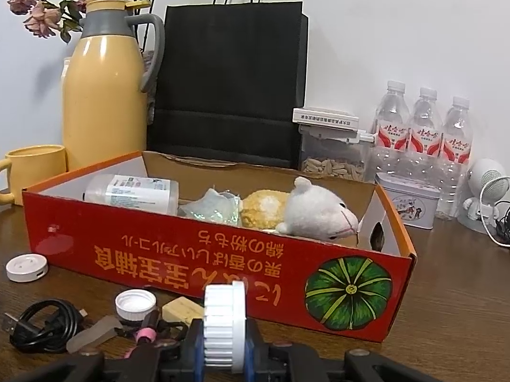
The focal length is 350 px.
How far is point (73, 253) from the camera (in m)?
0.289
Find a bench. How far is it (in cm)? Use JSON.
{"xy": [461, 329], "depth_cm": 24.9}
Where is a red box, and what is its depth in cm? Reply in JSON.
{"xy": [223, 262], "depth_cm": 24.6}
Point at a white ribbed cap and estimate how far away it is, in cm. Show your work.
Pixel: (224, 327)
Edge pixels: (203, 327), (246, 327)
Span in pixels = 246 - 203 = 43 px
True span ≈ 1.5 cm
Depth = focal length · true span / span in pixels = 350 · 1.5 / 43 = 12.2 cm
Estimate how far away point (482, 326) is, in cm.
25.3
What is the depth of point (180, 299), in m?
0.255
